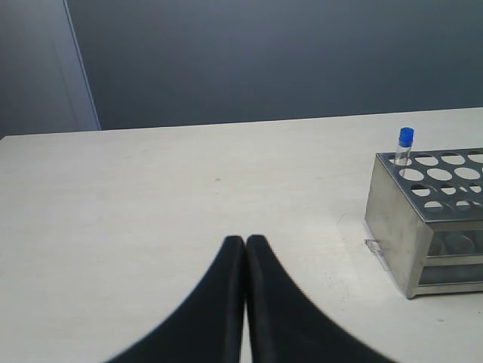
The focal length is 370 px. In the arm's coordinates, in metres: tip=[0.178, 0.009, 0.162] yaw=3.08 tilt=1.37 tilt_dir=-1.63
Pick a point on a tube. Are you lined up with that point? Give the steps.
Tube: pixel (404, 139)
Where the gripper would land if it went straight down: below the image
Offset right in the image ≈ 0.160 m
Offset up in the image ≈ 0.244 m
Image right, in the arm's axes = (cos(yaw), sin(yaw)) = (cos(3.08), sin(3.08)) = (-0.998, 0.062)
Image up, in the arm's axes = (-sin(yaw), cos(yaw)) = (-0.062, -0.998)
Move = offset right × image right + offset up × image up = 0.160 × (-0.998, 0.062) + 0.244 × (-0.062, -0.998) = (-0.175, -0.234) m
Goal = tip + move = (0.178, 0.009) + (-0.175, -0.234) = (0.003, -0.225) m
Distance to move = √((-0.175)² + (-0.234)²) = 0.292 m
Lined up (within 0.02 m)? 0.292 ≥ 0.02, so no
